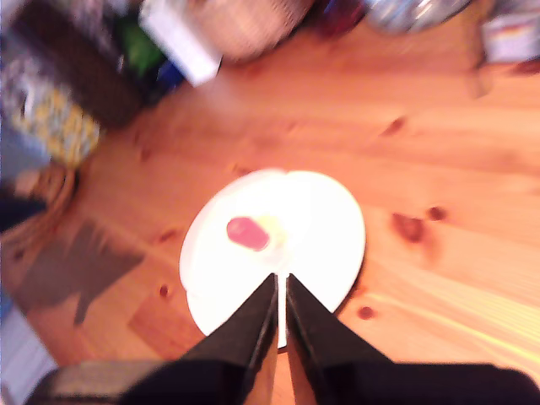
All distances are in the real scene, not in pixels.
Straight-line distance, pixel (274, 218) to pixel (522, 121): 10.3 in.
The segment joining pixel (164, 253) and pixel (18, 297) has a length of 11.6 in.
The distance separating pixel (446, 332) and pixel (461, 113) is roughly 9.2 in.
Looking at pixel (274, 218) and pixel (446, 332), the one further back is pixel (274, 218).
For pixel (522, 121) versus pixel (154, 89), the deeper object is pixel (154, 89).
